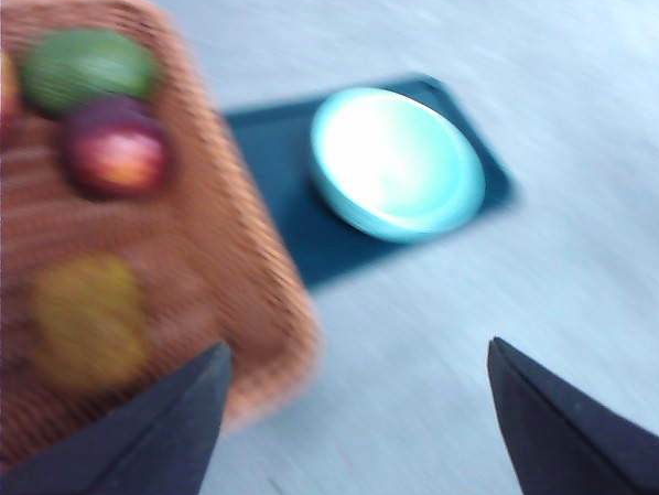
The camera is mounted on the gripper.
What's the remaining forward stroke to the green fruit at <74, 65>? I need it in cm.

Roughly 21.1 cm ahead of the tips.

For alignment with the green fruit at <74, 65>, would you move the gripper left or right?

From what I can see, left.

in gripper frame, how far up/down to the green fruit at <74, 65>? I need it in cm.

Go 6.0 cm up.

